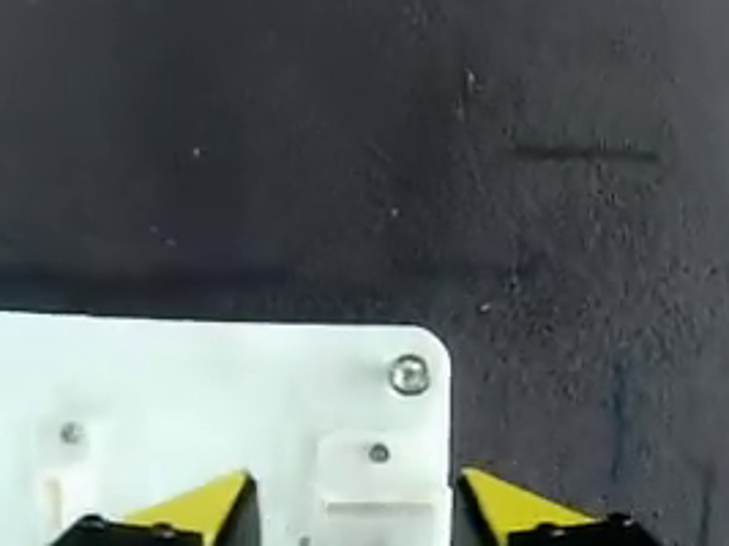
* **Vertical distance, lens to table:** 15 cm
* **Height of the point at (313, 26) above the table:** 0 cm
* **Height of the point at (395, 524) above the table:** 3 cm
